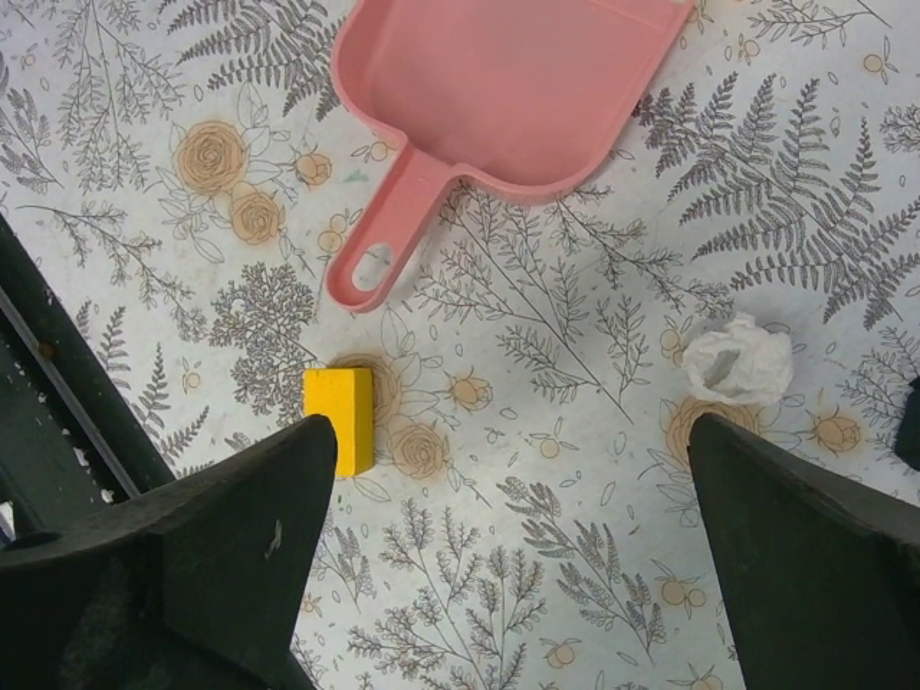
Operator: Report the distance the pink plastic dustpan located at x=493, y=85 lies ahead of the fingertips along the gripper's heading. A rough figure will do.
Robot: 22 cm
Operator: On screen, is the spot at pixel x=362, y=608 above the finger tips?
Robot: No
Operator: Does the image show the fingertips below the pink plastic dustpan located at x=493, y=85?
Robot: Yes
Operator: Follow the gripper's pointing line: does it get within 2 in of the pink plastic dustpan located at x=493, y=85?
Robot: Yes
